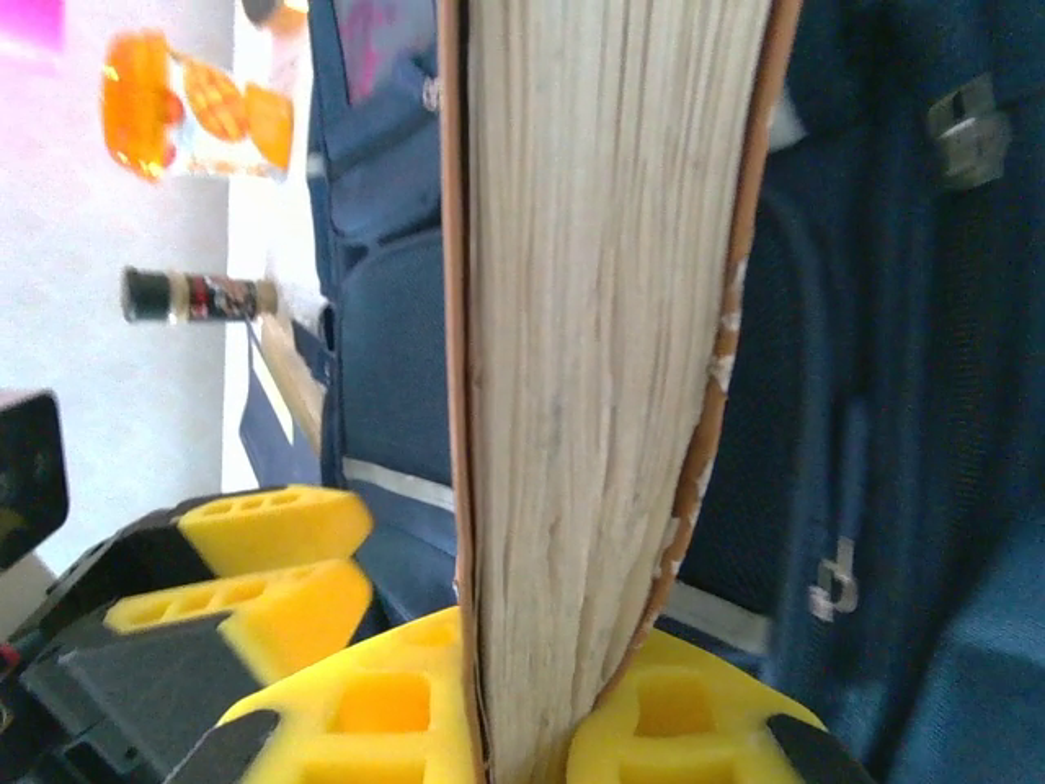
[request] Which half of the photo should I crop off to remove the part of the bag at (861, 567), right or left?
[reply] Right
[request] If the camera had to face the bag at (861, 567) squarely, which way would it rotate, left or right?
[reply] Right
